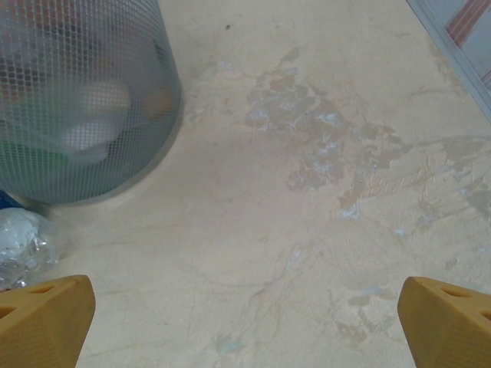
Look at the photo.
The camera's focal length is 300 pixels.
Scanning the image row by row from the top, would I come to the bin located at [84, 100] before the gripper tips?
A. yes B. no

A

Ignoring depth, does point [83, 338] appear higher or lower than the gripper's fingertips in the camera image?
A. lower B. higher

A

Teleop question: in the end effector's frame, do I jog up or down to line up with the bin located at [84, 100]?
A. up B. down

A

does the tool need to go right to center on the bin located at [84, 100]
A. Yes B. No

B

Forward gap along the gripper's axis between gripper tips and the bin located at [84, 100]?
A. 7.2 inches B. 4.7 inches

B

